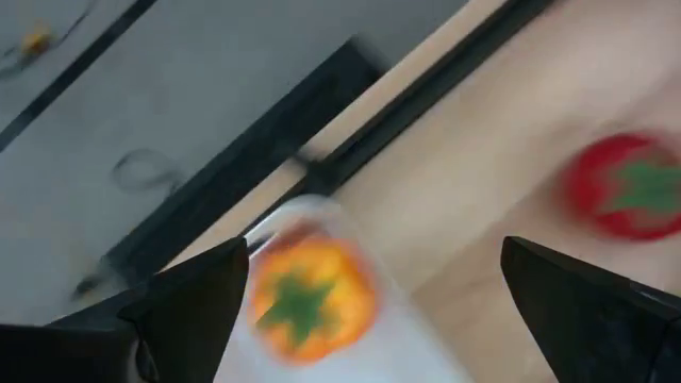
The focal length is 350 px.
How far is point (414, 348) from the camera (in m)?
0.244
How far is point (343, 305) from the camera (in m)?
0.188
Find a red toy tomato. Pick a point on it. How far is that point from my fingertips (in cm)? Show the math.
Where the fingertips would meet: at (375, 255), depth ≈ 11.0 cm
Red toy tomato: at (623, 175), depth ≈ 18.6 cm
Forward = object depth - fingertip depth = 18.6 - 11.0 = 7.6 cm
Right of the fingertips ≈ 14.2 cm
Down from the fingertips ≈ -3.0 cm
Straight-line distance = √(forward² + right² + down²) = √(7.6² + 14.2² + (-3.0)²) = 16.4 cm
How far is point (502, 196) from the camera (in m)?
0.248
